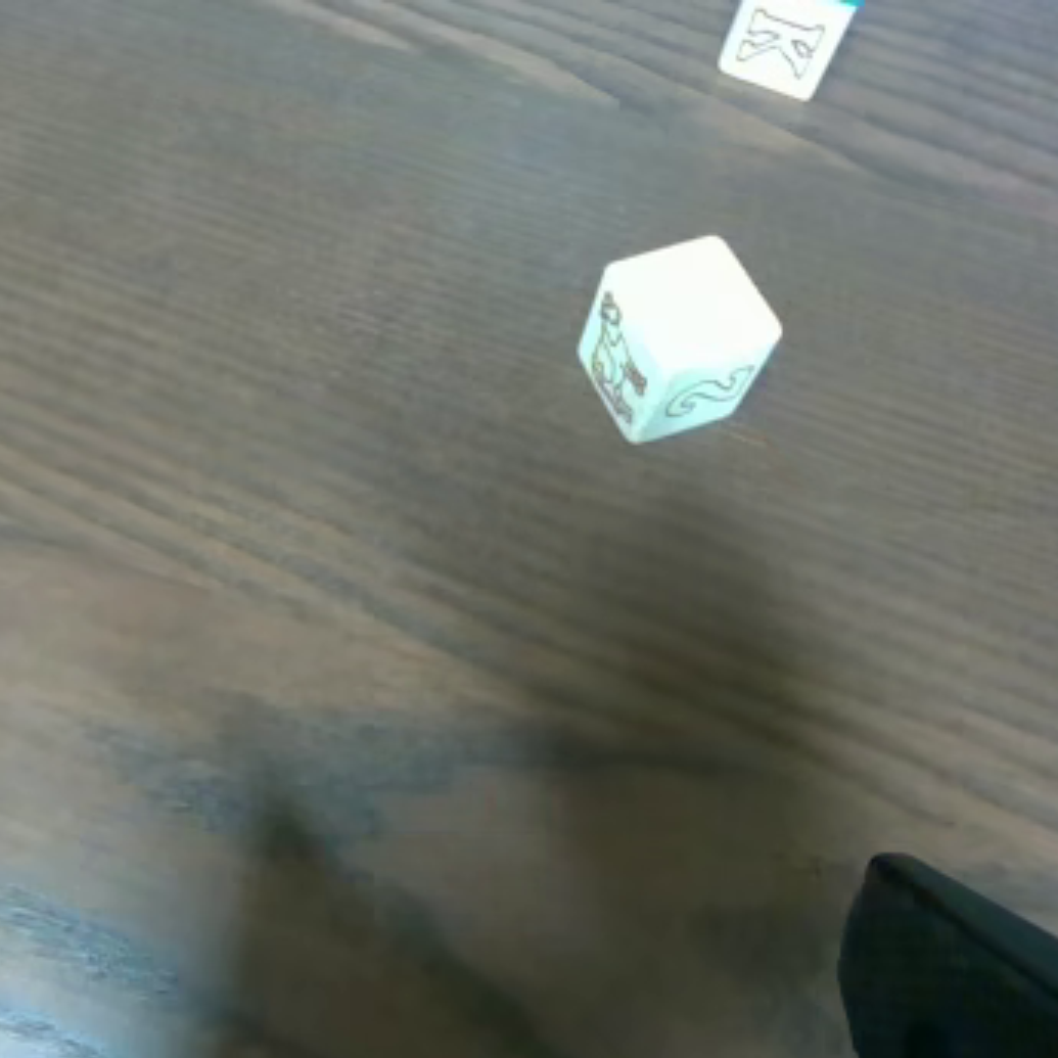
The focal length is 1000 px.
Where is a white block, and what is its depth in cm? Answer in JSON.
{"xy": [685, 332], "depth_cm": 20.8}
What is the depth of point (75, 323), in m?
0.237
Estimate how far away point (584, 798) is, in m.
0.194
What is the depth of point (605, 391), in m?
0.230
